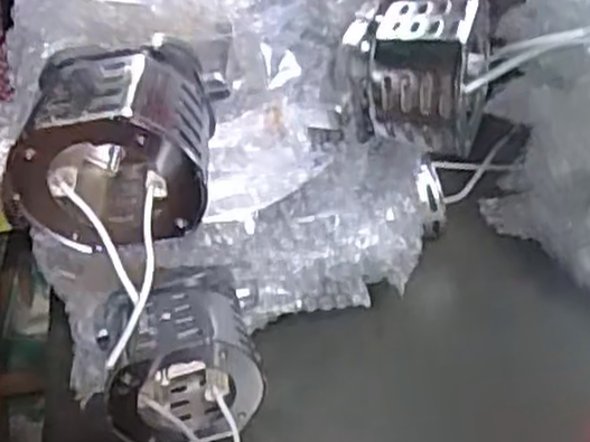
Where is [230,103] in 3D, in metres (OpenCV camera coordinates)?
(-0.023, -0.041, 0.301)

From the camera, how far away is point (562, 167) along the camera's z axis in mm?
370

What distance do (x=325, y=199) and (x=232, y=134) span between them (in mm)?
48

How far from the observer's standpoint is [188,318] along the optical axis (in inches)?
13.86

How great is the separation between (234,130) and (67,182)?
71 mm

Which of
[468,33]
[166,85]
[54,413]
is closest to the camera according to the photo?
[166,85]

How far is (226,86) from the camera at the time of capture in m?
0.28

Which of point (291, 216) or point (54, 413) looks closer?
point (291, 216)

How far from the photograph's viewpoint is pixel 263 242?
33.5cm

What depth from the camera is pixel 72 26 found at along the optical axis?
291mm

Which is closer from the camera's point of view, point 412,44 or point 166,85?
point 166,85

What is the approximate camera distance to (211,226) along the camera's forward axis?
0.31m

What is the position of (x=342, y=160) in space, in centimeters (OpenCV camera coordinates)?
(1.8, -2.4, 33.4)

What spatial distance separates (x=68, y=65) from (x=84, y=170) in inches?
1.71

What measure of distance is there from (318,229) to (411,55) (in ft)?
0.26

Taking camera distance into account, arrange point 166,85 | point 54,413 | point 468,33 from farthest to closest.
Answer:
1. point 54,413
2. point 468,33
3. point 166,85

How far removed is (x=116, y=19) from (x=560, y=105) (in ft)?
0.65

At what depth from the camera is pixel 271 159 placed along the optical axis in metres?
0.32

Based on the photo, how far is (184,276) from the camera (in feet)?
1.11

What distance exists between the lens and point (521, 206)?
17.31 inches

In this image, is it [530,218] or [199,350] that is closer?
[199,350]

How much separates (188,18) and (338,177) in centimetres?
9.2

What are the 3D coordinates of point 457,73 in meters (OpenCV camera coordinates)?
(0.057, -0.052, 0.304)
